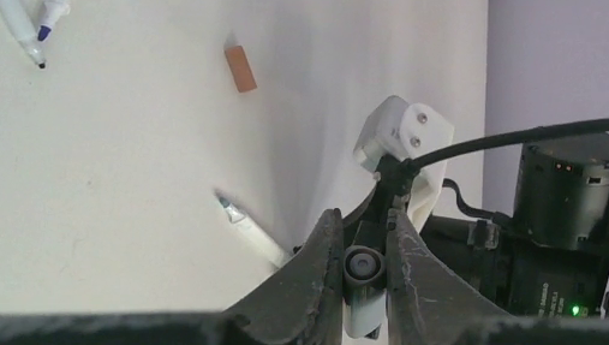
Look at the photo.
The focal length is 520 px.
**Distance from camera to pixel x=236, y=226: does it exceed 20 centimetres? Format: JSON**
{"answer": true}

**Pixel x=457, y=64 and pixel x=273, y=226: which of them is farther from the lens? Format: JSON**
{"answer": "pixel x=457, y=64"}

**Taking depth into account, what's the distance between pixel x=273, y=226 and pixel x=457, y=64 in cm? Format: JSON**
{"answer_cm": 42.4}

**Say the depth of pixel x=328, y=195. I need it in cm. Format: JSON**
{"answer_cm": 44.6}

**Pixel x=82, y=227 vs pixel x=203, y=3: is the first one farther from the camera? Format: JSON**
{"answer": false}

